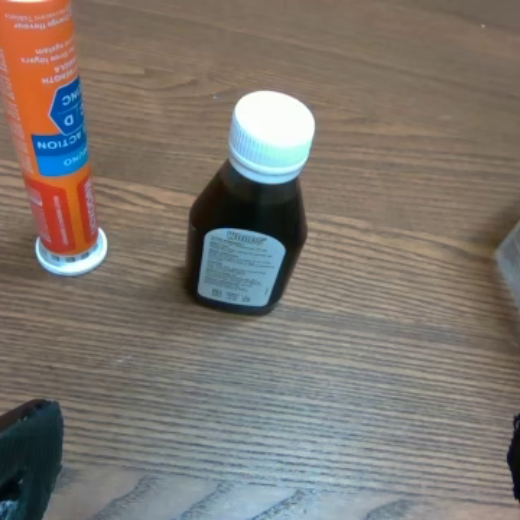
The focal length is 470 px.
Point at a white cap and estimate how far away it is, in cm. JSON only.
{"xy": [272, 132], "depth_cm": 15.9}
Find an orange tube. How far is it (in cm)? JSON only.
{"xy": [28, 26], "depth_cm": 13.9}
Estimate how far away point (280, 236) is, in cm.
19.3
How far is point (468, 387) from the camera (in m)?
0.25
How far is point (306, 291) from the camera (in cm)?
26.1
